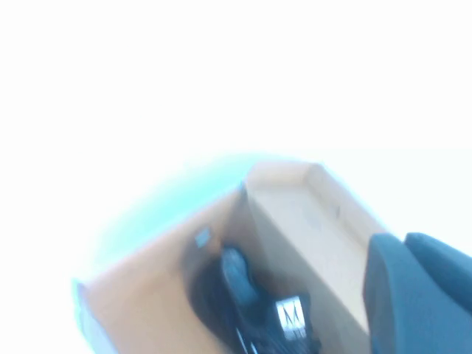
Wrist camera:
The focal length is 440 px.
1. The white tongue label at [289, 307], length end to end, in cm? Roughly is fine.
It comes to about 4 cm.
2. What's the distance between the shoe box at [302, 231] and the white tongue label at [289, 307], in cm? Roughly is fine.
Around 9 cm.
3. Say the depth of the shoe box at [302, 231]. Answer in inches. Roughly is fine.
20 in.
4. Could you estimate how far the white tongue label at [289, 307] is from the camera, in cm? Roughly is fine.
Looks like 45 cm.
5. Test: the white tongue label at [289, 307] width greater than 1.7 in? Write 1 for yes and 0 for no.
0
